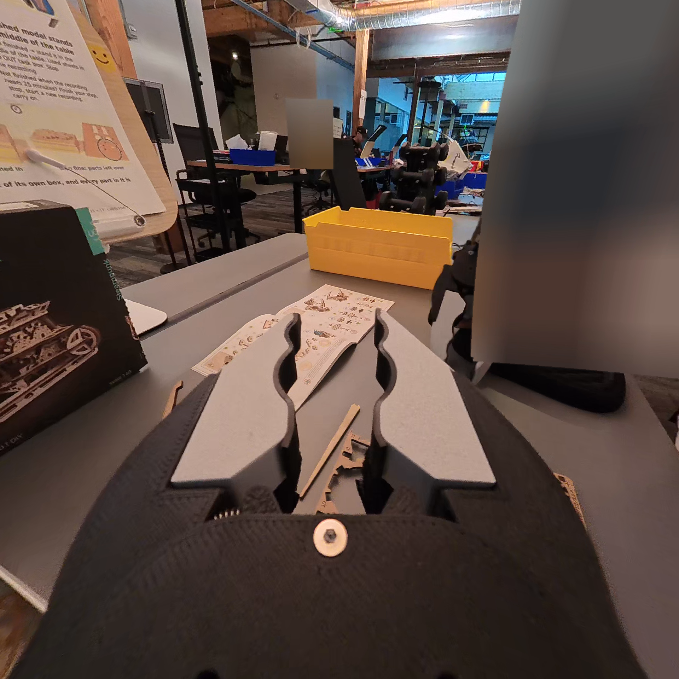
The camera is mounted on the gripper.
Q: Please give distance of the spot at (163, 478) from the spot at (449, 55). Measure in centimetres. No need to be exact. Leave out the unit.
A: 723
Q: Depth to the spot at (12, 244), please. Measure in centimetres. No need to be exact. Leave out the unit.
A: 20
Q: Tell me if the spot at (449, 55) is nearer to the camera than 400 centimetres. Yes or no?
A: No.
